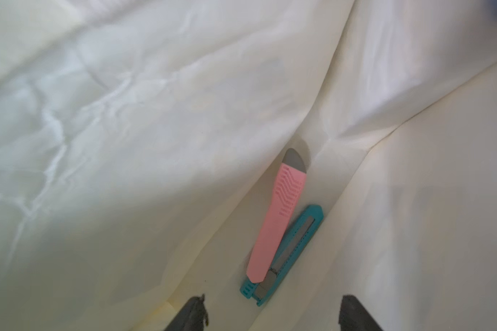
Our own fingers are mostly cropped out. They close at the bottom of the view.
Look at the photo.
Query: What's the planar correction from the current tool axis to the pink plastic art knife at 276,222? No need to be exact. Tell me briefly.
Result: It's 2 centimetres right and 10 centimetres down.
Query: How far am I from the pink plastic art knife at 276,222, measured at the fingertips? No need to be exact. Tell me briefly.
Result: It measures 22 centimetres.
